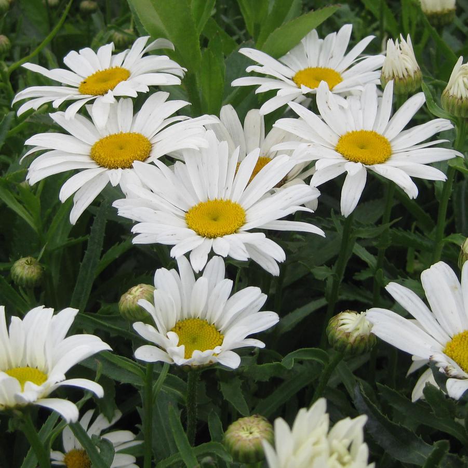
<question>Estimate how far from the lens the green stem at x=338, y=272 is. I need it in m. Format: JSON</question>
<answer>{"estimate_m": 0.44}</answer>
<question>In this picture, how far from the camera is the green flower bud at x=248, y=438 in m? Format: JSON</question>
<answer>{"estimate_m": 0.33}</answer>
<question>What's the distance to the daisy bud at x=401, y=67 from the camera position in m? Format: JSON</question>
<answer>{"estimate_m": 0.44}</answer>
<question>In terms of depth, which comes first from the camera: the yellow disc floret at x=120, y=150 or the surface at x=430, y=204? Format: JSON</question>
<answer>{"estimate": "yellow disc floret at x=120, y=150"}</answer>
